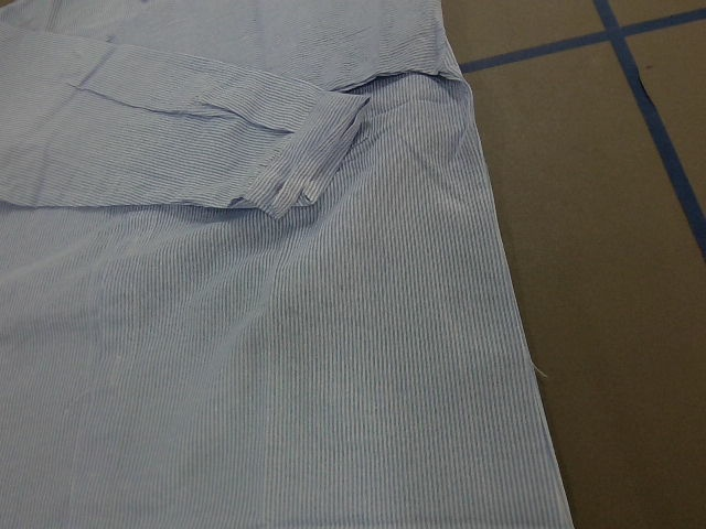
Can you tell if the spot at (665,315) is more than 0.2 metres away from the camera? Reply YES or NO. YES
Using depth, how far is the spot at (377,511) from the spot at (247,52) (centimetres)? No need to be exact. approx. 38 centimetres
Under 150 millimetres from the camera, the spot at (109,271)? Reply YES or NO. NO
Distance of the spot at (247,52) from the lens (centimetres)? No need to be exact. approx. 44 centimetres
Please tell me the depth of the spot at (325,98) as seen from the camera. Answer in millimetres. approx. 388 millimetres
